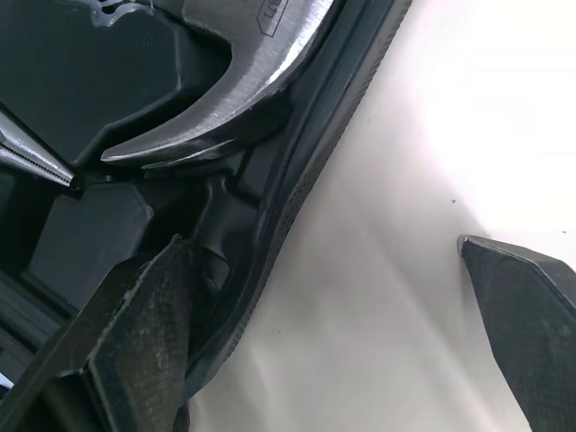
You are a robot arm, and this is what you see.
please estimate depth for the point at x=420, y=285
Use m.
0.097 m.
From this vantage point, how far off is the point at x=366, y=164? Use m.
0.100 m.
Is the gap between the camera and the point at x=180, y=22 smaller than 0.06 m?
No.
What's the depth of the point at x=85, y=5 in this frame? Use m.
0.095 m.
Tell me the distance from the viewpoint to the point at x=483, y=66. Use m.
0.094 m.
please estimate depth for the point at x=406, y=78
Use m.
0.098 m.
